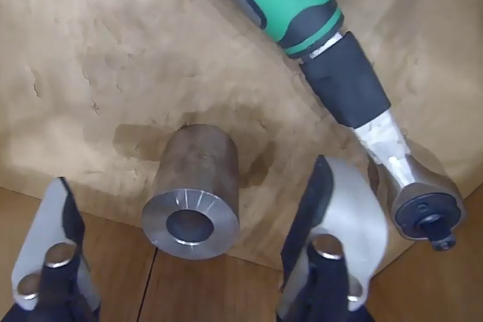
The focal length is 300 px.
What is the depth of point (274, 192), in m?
0.16
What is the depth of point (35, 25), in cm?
12.6
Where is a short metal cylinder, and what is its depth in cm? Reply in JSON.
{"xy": [192, 176], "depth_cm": 11.6}
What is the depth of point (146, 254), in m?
0.18
